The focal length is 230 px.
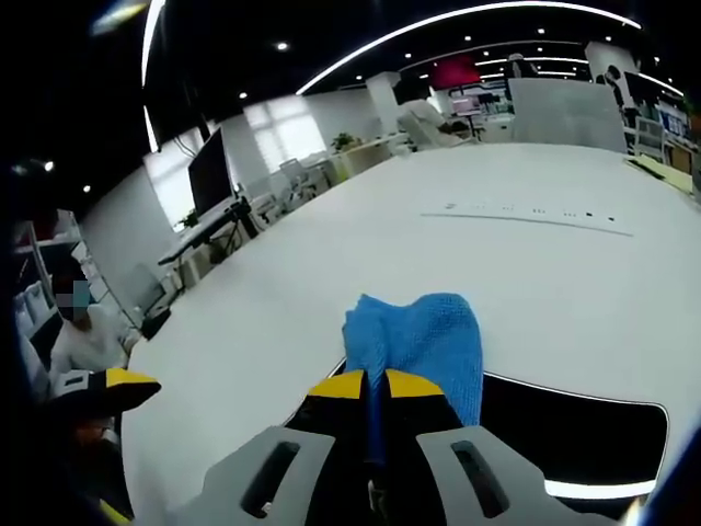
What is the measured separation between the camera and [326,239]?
1.198 feet

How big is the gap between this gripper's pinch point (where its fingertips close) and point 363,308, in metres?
0.040

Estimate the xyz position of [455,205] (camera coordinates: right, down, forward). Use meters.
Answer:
(0.131, -0.093, 0.308)

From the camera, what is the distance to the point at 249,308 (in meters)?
0.272

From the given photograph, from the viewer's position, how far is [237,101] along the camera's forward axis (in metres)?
3.102

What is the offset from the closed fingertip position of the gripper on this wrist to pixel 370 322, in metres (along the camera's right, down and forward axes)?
(-0.008, -0.023, 0.010)

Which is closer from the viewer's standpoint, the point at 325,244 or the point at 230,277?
the point at 325,244

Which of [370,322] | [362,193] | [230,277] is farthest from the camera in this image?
[362,193]

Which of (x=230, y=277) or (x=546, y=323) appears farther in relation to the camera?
(x=230, y=277)

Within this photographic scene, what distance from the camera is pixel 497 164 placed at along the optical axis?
0.418 metres

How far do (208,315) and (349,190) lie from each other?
0.481 meters

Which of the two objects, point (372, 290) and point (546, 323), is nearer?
point (546, 323)

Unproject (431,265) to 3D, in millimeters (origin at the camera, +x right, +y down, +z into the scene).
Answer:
(64, -3, 216)

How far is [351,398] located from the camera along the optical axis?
0.081m

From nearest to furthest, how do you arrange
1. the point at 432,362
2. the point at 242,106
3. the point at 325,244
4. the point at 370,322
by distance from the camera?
1. the point at 432,362
2. the point at 370,322
3. the point at 325,244
4. the point at 242,106

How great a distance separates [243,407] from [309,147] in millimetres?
4971

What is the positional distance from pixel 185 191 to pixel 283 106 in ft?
8.507

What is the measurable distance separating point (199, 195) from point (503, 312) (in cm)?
90.7

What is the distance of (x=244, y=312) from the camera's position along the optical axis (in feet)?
0.875

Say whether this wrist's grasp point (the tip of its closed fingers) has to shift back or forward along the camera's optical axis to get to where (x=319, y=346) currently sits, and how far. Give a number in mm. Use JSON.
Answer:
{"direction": "forward", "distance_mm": 52}

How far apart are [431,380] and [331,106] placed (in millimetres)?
5677

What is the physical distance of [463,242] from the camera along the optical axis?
227 mm

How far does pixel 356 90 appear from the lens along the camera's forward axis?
4456mm

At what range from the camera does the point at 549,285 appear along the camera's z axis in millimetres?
139

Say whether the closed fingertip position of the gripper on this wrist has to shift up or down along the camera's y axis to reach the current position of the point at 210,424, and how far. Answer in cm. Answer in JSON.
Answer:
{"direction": "down", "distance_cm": 8.0}

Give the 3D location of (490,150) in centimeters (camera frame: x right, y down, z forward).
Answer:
(37.5, -35.5, 55.0)

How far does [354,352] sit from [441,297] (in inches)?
2.38
